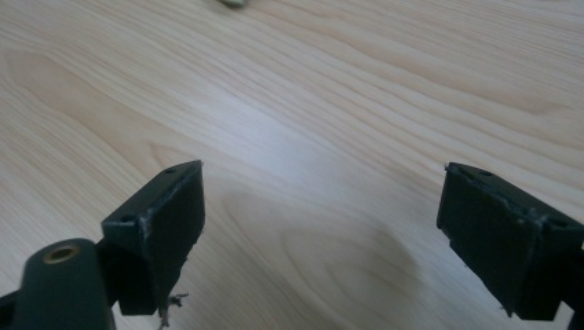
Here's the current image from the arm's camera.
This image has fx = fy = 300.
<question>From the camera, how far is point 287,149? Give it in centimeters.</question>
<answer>13.9</answer>
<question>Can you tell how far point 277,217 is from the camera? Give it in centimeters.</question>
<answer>12.3</answer>
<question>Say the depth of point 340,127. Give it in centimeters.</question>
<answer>14.4</answer>
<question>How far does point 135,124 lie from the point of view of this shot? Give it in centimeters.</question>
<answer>14.9</answer>
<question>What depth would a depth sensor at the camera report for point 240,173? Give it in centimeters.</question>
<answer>13.3</answer>
